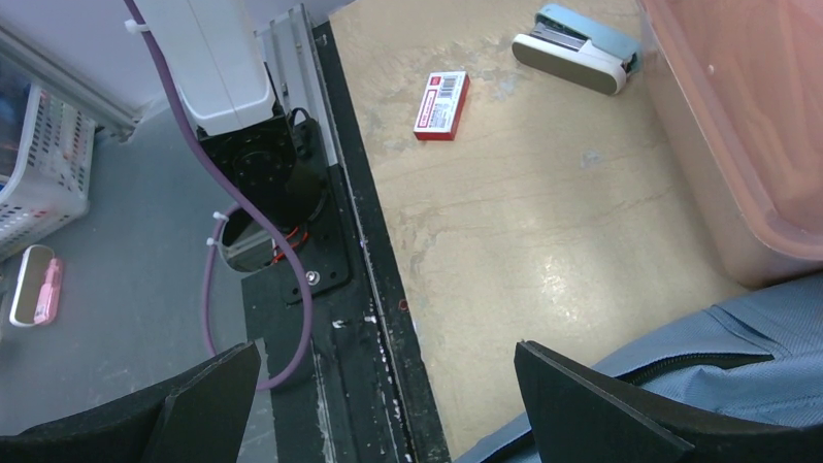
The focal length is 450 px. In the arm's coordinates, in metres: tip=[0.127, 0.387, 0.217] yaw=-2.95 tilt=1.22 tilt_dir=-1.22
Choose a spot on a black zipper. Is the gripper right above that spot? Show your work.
Black zipper: pixel (724, 360)
Where the gripper would land: (500, 403)
Gap right in the picture ~ 0.117 m
Gap up in the picture ~ 0.004 m
Picture right, in the arm's axes = (cos(yaw), sin(yaw)) = (cos(-2.95), sin(-2.95)) = (-0.982, -0.190)
Picture up, in the arm's axes = (-sin(yaw), cos(yaw)) = (0.190, -0.982)
Move = gap right * picture right + gap up * picture up = 0.117 * (-0.982, -0.190) + 0.004 * (0.190, -0.982) = (-0.114, -0.026) m
New position = tip + move = (0.127, 0.387) + (-0.114, -0.026) = (0.013, 0.361) m
Length of the move = sqrt((-0.114)**2 + (-0.026)**2) = 0.117 m
Lined up (within 0.02 m)? 0.117 >= 0.02, so no
